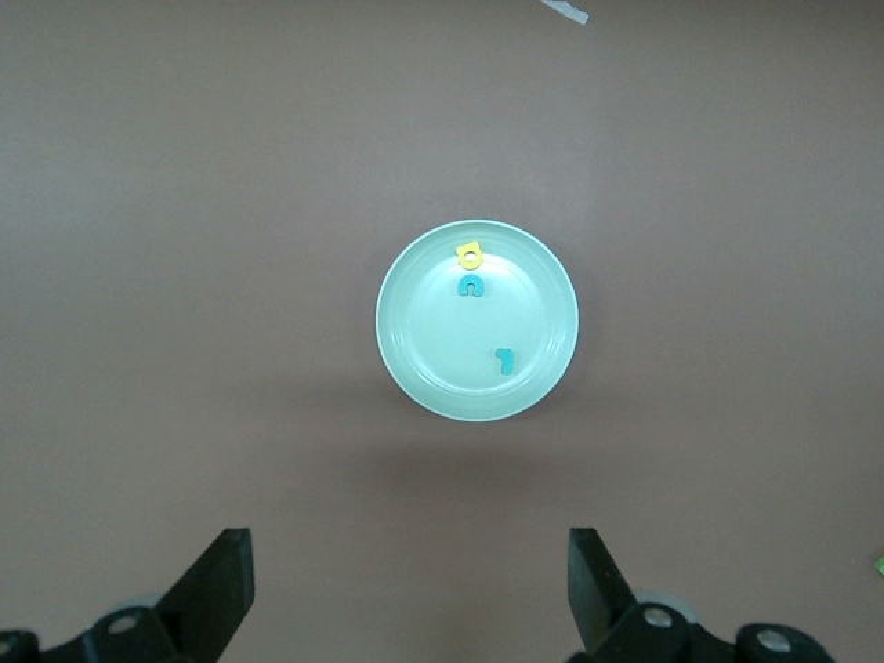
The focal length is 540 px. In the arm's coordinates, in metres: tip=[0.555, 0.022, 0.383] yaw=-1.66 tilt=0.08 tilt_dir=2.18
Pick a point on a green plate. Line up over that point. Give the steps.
Green plate: at (477, 325)
Going straight down, the gripper lands at: (460, 345)
Error right in the image: about 0.017 m
Error up in the image: about 0.020 m
Image right, in the arm's axes = (cos(yaw), sin(yaw)) = (cos(-1.66), sin(-1.66)) = (-0.089, -0.996)
Image up, in the arm's axes = (-sin(yaw), cos(yaw)) = (0.996, -0.089)
Move = error right * image right + error up * image up = 0.017 * (-0.089, -0.996) + 0.020 * (0.996, -0.089) = (0.018, -0.019) m
New position = tip + move = (0.555, 0.022) + (0.018, -0.019) = (0.573, 0.003) m
Length of the move = sqrt(0.018^2 + (-0.019)^2) = 0.026 m
Already lined up (within 0.02 m)? 0.026 >= 0.02, so no
